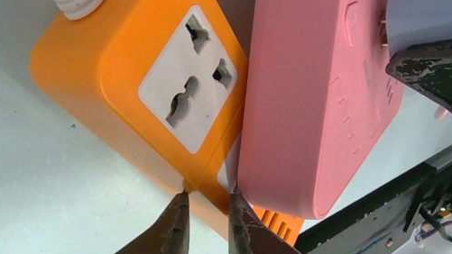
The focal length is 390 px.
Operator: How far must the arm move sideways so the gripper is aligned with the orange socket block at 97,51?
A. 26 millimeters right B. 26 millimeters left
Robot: B
